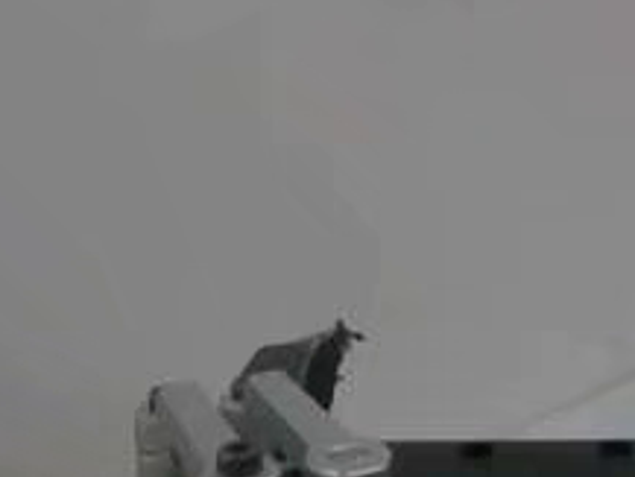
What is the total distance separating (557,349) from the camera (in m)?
0.709

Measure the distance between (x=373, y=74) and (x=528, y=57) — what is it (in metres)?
0.108

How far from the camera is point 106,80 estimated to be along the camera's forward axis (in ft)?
2.124

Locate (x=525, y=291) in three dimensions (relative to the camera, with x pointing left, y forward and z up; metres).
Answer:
(-0.152, 0.696, -0.038)

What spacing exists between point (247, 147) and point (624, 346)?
31.4cm

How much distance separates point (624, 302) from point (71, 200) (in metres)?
0.395

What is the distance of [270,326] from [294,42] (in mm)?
198

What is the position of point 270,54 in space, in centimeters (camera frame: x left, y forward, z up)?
(2.9, 64.5, 12.3)

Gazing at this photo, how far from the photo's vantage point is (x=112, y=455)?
2.372ft

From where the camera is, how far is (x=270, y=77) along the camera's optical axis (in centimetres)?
64.9

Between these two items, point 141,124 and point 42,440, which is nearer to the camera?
point 141,124

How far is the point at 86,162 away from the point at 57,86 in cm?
5.3

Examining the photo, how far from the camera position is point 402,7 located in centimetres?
63.7

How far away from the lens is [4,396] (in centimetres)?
70.7

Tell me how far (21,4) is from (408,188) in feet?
0.907

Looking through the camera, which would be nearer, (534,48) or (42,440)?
(534,48)

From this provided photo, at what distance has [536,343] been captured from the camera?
0.708 meters

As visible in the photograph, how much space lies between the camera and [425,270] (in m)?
0.690

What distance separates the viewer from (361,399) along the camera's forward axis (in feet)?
2.347

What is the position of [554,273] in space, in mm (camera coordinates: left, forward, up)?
(-174, 693, -26)
